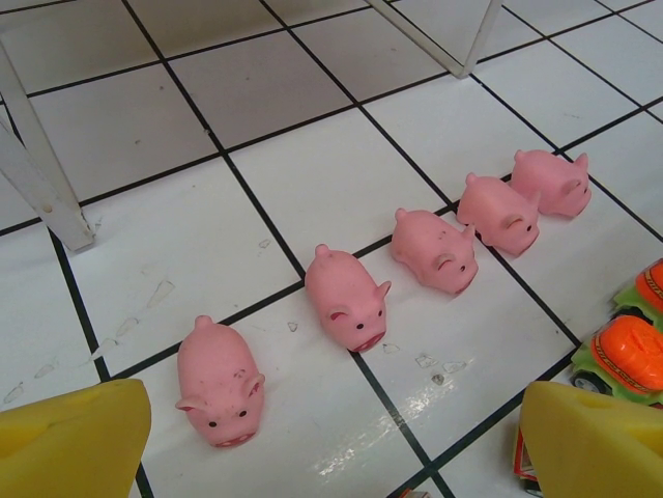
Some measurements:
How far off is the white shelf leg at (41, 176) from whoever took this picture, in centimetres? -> 16 centimeters
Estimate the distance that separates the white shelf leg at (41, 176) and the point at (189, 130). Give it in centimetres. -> 11 centimeters
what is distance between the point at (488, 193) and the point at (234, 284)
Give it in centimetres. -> 14 centimeters
